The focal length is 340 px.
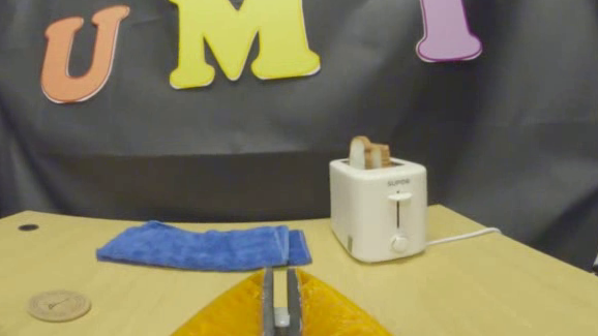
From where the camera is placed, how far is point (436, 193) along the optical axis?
2.478 feet

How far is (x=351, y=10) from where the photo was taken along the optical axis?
666 millimetres

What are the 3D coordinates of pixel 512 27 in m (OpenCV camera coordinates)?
(0.486, -0.342, 0.591)

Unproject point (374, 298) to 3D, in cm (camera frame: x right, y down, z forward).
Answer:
(9.9, 19.1, 40.4)

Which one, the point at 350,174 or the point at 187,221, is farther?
the point at 187,221

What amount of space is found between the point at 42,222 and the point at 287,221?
0.648m

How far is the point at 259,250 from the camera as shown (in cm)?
56.3

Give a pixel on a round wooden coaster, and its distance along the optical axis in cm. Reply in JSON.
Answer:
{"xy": [59, 305], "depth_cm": 32.8}

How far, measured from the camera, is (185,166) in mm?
767

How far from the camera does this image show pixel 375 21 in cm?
65.7

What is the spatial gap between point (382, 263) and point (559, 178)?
500 millimetres

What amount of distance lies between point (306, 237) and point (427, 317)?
1.179 feet

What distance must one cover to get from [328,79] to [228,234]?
415 mm

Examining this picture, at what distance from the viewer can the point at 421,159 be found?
28.72 inches

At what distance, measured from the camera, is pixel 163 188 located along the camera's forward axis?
0.788 meters

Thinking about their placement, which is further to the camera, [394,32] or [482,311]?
[394,32]

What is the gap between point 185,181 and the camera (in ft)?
2.555

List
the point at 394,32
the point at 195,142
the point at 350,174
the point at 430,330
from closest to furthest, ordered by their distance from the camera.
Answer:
the point at 430,330 < the point at 350,174 < the point at 394,32 < the point at 195,142
